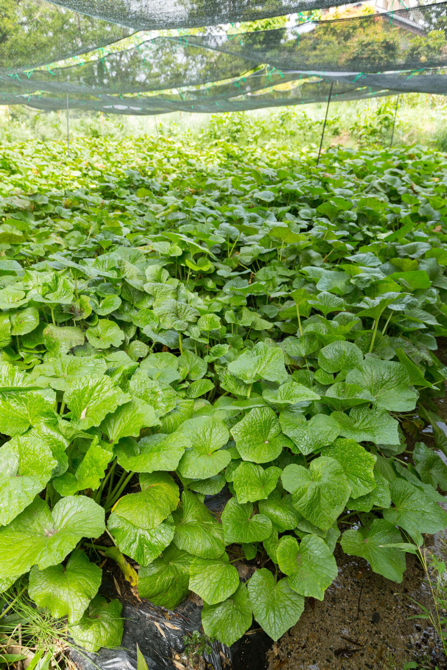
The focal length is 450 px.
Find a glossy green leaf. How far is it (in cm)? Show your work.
Pixel: (274, 603)
Edge pixels: (256, 570), (287, 629)
Size in the image = √((287 − 256)² + (629 − 570)²) = 67 px
Physical size ≈ 12.9 cm
Depth = focal length × physical size / size in the image = 450 × 12.9 / 67 = 86.6 cm
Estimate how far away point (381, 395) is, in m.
1.10
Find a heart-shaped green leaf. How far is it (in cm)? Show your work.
Pixel: (66, 586)
Edge pixels: (33, 600), (101, 571)
Size in the image = √((101 − 33)² + (600 − 571)²) = 74 px
Physical size ≈ 13.1 cm
Depth = focal length × physical size / size in the image = 450 × 13.1 / 74 = 79.7 cm
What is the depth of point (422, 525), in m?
0.96
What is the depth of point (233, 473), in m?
0.96
